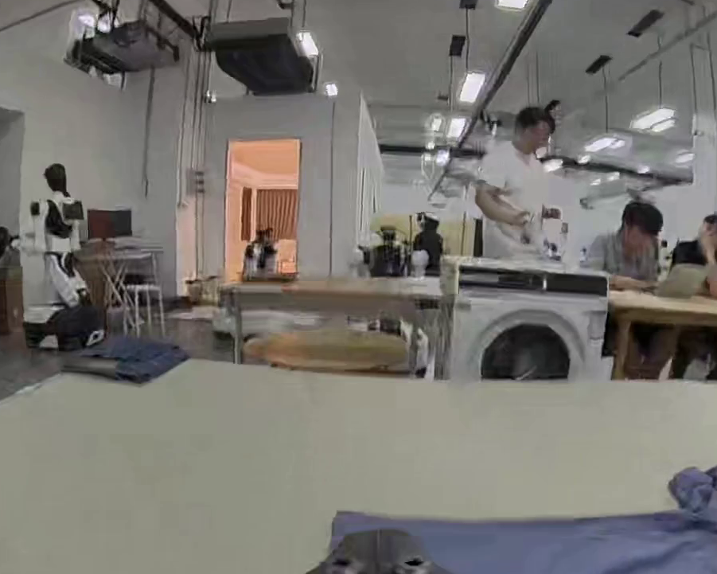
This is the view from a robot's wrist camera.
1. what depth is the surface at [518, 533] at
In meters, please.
Approximately 0.445m.
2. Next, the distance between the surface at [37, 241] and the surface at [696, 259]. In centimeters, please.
456.9cm or so.
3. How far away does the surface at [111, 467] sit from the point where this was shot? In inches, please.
It's 22.1in away.
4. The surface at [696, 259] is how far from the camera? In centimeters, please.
Looks like 207.0cm.
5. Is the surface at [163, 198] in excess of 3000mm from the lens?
yes
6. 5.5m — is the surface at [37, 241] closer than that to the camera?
yes
